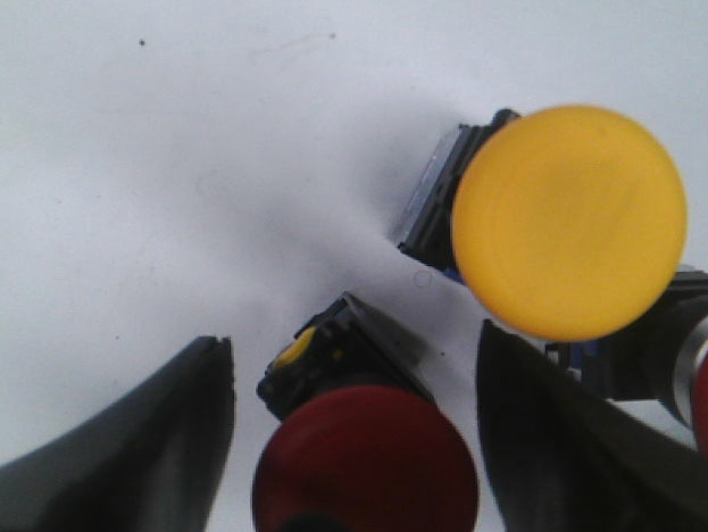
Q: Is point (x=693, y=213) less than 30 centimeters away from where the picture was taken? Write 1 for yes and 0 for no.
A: 1
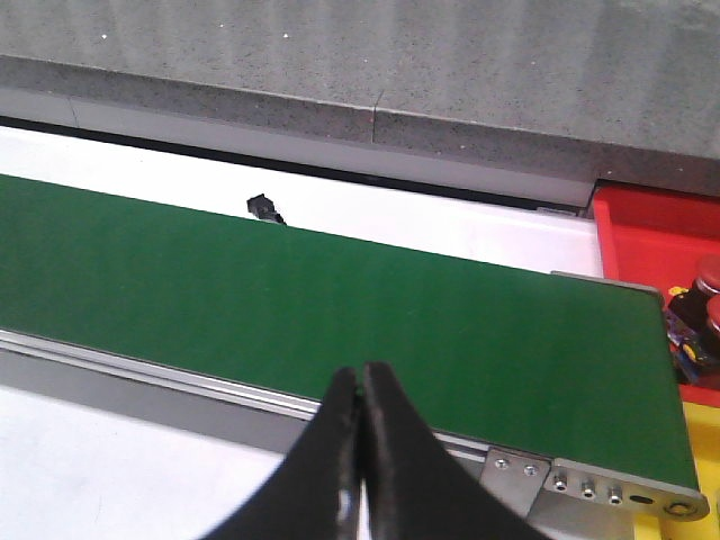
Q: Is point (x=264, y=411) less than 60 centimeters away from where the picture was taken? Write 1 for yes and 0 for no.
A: 1
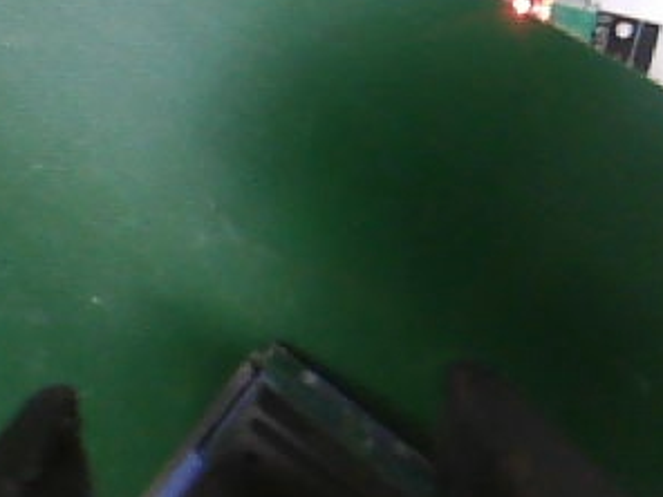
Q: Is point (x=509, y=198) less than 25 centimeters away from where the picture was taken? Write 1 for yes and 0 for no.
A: 1
